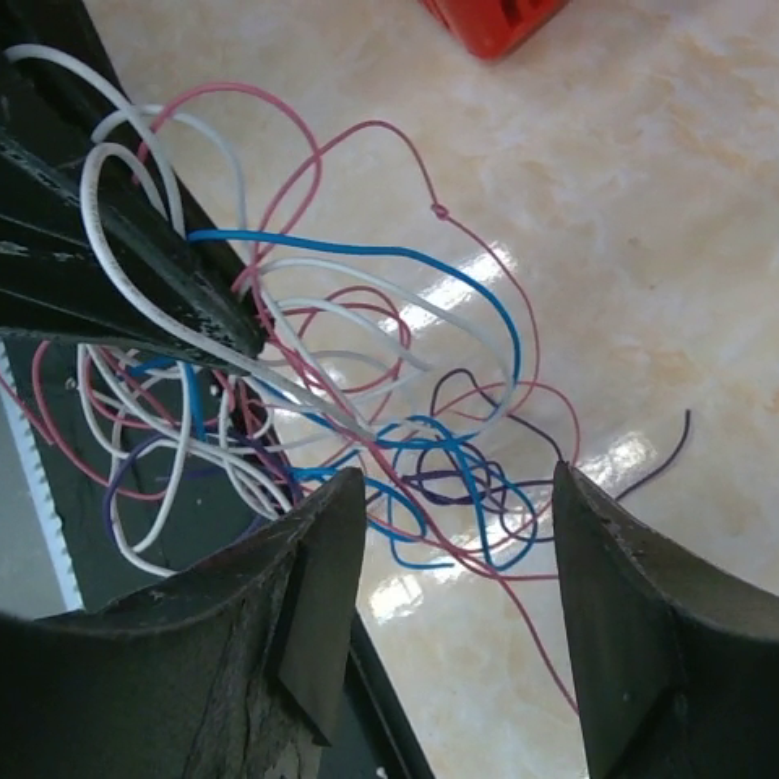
How far should I advance the hand so its fingertips are level with the red basket located at (492, 28) (centimetres)? Format: JSON
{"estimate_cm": 23.8}
Estimate how far the red basket located at (492, 28) sits to the left or right of the gripper tips. (in centimetres) Format: JSON Use signs: + is right.
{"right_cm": 1.2}
